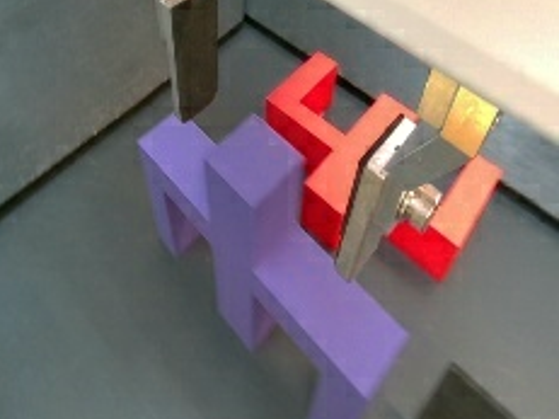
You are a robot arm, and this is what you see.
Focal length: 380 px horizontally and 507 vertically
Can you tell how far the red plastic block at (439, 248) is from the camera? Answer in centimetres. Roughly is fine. 24 cm.
